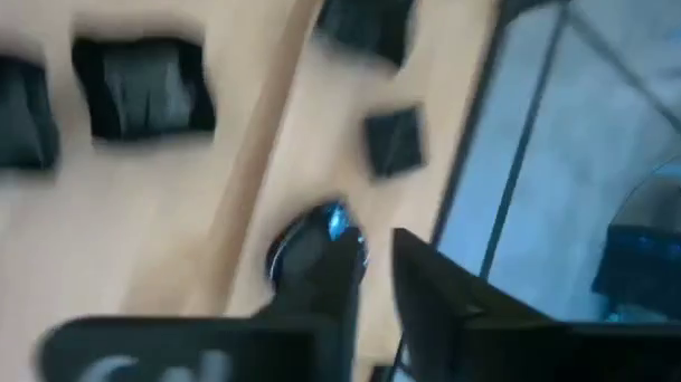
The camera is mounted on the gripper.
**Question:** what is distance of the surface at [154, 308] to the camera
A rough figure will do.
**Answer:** 13 in

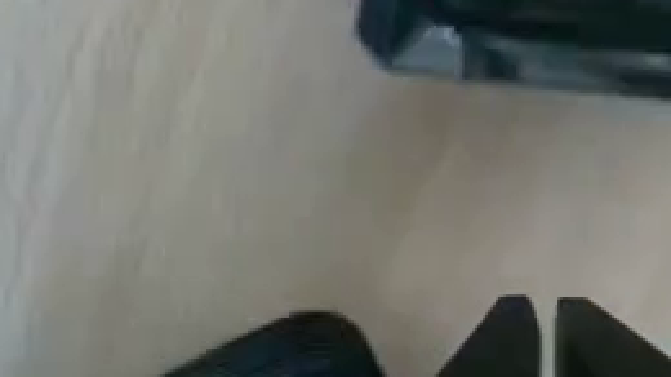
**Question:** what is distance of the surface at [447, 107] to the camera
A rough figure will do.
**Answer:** 6 in

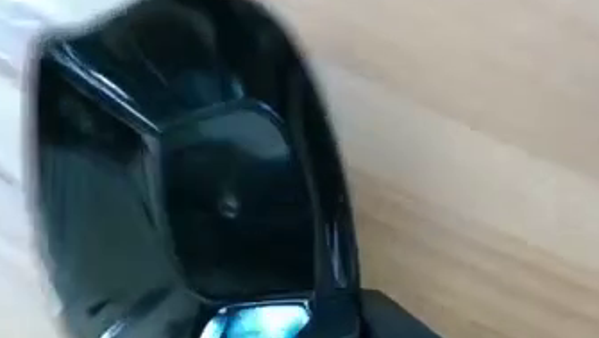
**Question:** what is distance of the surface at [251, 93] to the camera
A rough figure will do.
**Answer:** 5 in

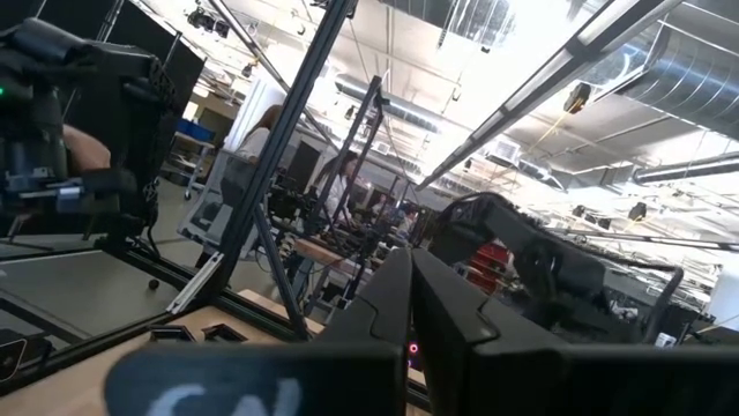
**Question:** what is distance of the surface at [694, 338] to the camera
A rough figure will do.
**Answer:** 110 in

